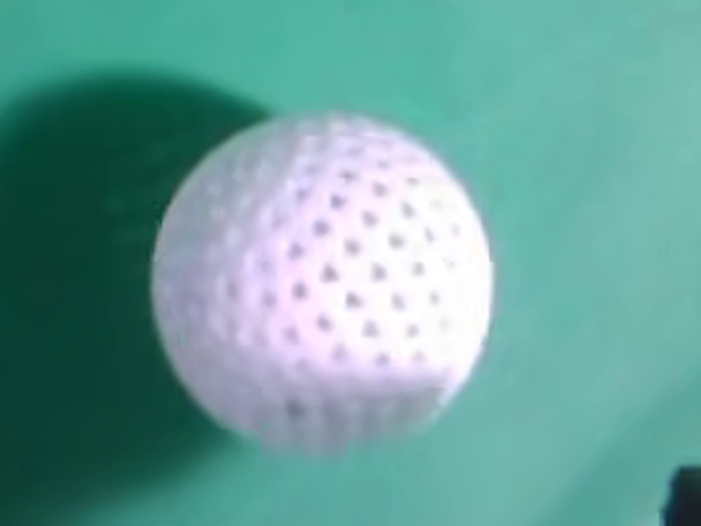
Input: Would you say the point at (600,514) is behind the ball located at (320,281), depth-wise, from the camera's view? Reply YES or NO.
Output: YES.
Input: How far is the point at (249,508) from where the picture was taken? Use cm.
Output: It's about 19.1 cm away.
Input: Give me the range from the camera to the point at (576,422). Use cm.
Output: Estimated at 19.4 cm.
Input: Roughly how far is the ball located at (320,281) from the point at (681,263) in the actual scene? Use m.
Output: That's roughly 0.073 m.
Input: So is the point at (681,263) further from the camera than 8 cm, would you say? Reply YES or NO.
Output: YES.
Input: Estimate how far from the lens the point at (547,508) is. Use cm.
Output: Approximately 19.4 cm.
